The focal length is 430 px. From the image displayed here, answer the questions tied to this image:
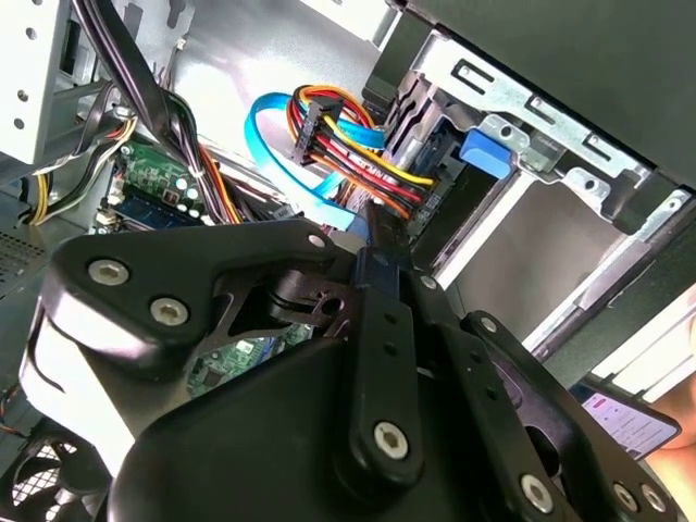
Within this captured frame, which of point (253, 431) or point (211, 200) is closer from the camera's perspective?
point (253, 431)

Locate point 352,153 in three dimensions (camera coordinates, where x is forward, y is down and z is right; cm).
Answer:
(14.8, -3.6, 0.2)

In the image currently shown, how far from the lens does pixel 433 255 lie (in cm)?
17.0

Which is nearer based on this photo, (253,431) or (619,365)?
(253,431)

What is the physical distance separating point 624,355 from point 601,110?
1.122 feet

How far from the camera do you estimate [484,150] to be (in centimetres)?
13.8

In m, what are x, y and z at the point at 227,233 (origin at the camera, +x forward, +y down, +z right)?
(0.099, -0.006, -0.027)

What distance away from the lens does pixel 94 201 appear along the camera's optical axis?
0.33 metres

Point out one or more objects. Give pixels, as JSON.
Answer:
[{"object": "flat blue cable", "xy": [256, 140]}]

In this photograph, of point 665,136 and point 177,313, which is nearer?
point 177,313

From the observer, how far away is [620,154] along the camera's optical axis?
130mm

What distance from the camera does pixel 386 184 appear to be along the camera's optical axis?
14.9 centimetres

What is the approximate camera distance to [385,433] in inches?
2.56

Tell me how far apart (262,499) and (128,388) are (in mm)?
29

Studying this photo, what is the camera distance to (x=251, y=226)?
106 millimetres

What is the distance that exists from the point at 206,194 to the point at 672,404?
472mm

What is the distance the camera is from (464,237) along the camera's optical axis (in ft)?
0.55

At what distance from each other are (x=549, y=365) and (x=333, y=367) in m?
0.12
